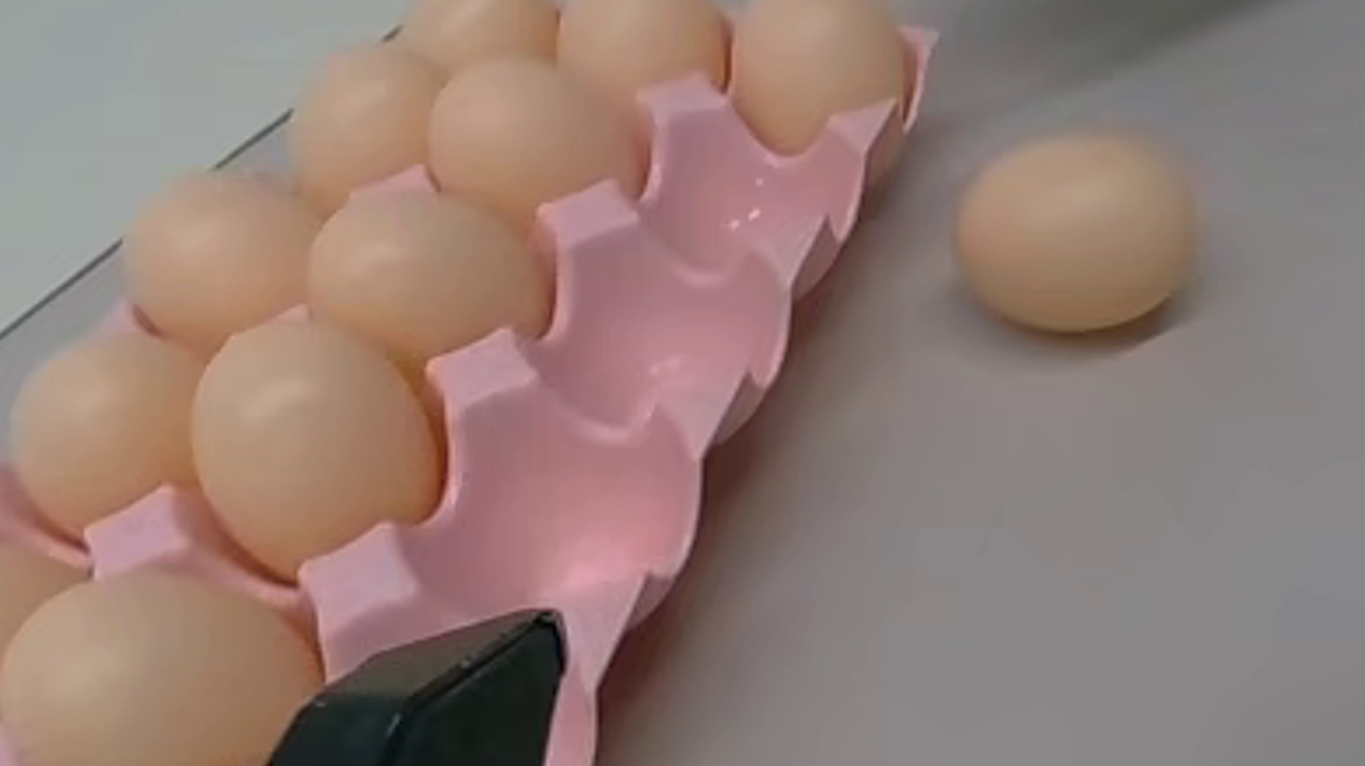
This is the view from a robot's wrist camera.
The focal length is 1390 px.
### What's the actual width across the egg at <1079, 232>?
4.5cm wide.

